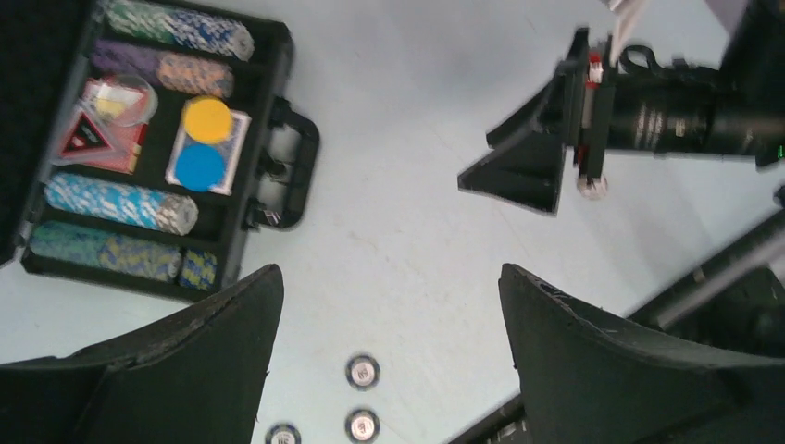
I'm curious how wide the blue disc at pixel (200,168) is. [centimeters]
Approx. 5.0 cm.
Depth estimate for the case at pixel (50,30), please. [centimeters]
Approx. 41.5 cm.
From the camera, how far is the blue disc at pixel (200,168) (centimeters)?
Approx. 41.9 cm.
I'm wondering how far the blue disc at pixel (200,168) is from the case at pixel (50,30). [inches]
Approx. 8.4 in.
